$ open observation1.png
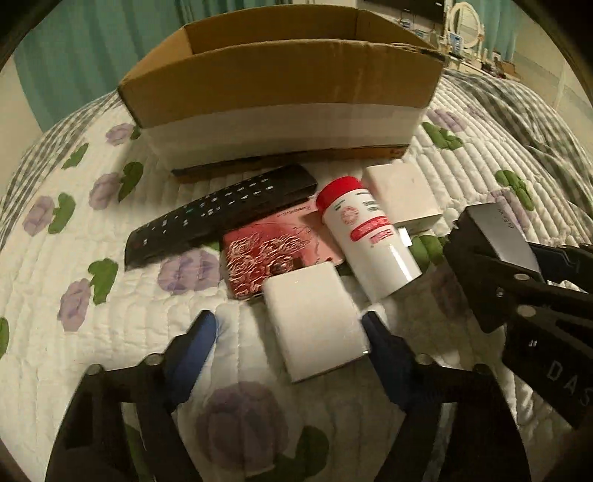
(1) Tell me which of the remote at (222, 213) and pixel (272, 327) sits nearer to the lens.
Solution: Pixel (272, 327)
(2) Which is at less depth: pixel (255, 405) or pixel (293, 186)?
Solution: Pixel (255, 405)
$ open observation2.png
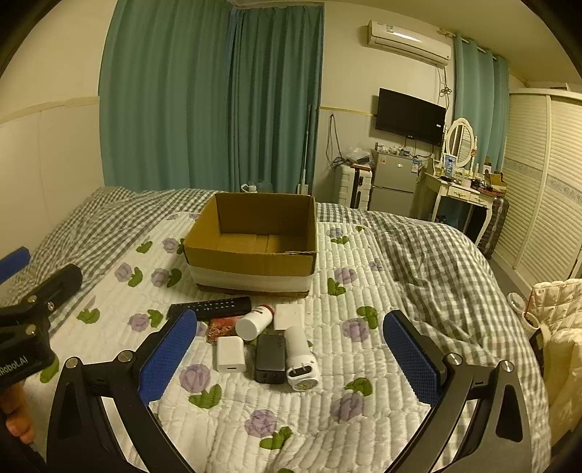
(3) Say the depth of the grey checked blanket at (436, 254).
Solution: About 0.371 m
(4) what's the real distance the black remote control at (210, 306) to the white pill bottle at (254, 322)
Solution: About 0.102 m
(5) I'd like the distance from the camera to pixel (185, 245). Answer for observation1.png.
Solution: About 0.157 m
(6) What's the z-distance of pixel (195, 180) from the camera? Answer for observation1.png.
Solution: About 0.180 m
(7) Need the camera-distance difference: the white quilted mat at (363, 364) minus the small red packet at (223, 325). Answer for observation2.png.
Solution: About -0.079 m
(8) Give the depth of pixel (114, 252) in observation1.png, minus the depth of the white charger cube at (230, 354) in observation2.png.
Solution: -0.132 m
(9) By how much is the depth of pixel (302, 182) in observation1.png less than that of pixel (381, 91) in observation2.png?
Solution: 1.488 m
